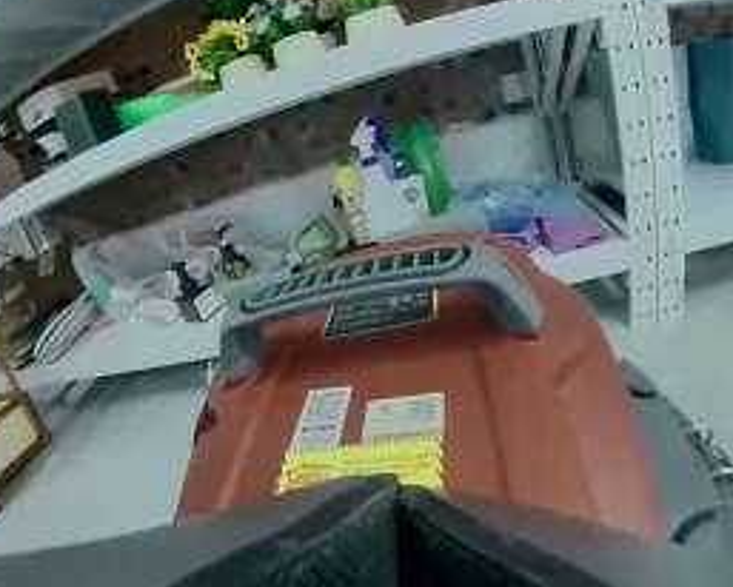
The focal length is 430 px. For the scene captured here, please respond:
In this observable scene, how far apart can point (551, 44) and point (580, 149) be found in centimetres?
36.7

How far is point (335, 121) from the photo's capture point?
1.270 meters

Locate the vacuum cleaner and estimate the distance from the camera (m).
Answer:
(409, 377), 0.178 m

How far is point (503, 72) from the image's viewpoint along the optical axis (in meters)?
1.120

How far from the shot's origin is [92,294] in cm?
124.2

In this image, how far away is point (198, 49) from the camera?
0.808 meters

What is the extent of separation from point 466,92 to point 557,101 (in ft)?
0.890

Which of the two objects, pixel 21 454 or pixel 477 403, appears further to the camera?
pixel 21 454

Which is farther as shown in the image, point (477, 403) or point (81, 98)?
point (81, 98)

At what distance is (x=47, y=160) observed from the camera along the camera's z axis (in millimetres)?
809

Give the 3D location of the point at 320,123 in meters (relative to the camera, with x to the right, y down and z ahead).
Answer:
(-0.148, -0.525, 1.282)

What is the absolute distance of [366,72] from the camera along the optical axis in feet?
1.956

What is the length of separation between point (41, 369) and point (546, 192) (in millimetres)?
1342

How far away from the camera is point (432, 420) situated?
0.521ft

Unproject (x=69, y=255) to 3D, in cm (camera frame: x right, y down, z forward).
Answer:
(-106.4, -12.8, 139.7)

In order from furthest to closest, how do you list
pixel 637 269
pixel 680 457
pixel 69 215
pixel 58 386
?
pixel 69 215
pixel 58 386
pixel 637 269
pixel 680 457

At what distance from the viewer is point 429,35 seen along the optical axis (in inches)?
22.01

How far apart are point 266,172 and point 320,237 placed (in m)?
0.513
